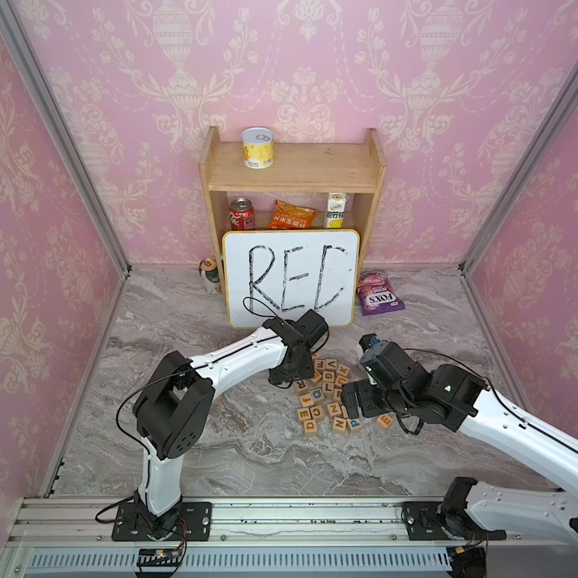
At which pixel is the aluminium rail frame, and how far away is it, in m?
(299, 538), 0.744 m
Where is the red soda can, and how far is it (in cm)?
(241, 210), 90.8 cm
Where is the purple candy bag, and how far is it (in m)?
(377, 295), 1.108 m
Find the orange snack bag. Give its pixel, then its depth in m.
(284, 216), 0.995 m
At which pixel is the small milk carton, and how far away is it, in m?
(336, 203), 0.896 m
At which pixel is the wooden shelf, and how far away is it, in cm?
(359, 169), 84.2 cm
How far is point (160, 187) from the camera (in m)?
1.027
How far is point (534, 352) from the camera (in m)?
0.952
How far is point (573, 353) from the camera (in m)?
0.832
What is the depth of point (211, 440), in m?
0.867
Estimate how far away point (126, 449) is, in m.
0.855
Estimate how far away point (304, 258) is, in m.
0.924
